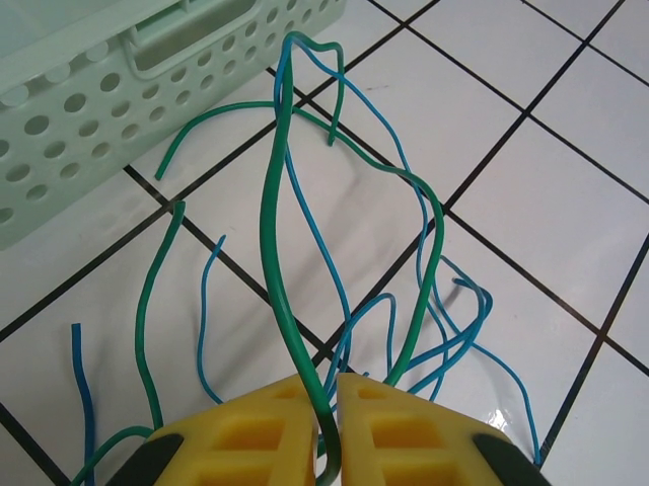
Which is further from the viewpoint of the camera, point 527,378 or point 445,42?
point 445,42

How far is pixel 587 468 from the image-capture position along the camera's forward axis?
0.566ft

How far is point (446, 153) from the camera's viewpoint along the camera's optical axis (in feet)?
0.755

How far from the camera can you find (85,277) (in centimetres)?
17.2

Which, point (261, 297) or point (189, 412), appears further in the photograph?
point (261, 297)

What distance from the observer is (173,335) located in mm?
168

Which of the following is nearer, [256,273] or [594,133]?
[256,273]

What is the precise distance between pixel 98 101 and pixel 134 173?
0.163 feet

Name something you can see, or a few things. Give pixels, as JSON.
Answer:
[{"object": "green cable", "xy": [269, 233]}]

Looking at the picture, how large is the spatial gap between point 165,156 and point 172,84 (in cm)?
3.8

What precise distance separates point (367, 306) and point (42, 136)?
144 millimetres

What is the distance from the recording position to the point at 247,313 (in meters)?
0.177

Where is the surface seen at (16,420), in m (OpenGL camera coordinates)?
(-0.114, -0.065, -0.148)

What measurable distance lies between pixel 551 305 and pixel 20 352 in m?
0.239

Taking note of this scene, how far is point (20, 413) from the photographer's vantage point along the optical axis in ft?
0.488

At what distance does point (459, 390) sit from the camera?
0.177 metres

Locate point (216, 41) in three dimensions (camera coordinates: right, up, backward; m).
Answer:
(-0.047, 0.090, -0.175)

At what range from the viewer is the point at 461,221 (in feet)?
0.700
